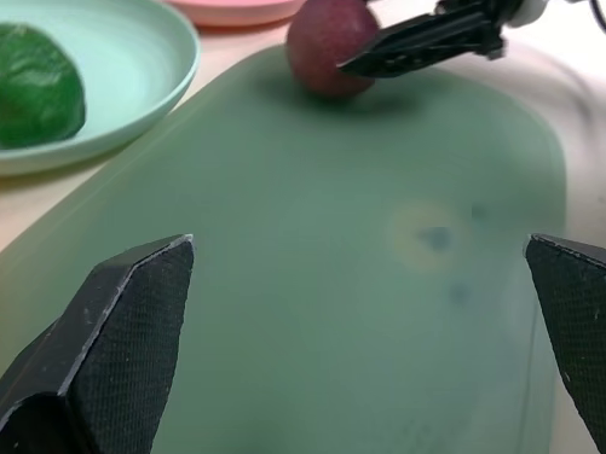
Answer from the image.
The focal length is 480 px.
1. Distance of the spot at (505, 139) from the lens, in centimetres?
It's about 27.9 cm away.
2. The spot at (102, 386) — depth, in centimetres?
About 6.4 cm from the camera.
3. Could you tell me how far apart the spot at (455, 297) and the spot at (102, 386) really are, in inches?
The distance is about 6.4 in.
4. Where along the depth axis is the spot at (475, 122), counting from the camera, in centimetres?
I'd estimate 28.7 cm.
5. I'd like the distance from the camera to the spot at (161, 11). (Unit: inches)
12.5 in, roughly.
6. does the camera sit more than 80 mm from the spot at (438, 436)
yes
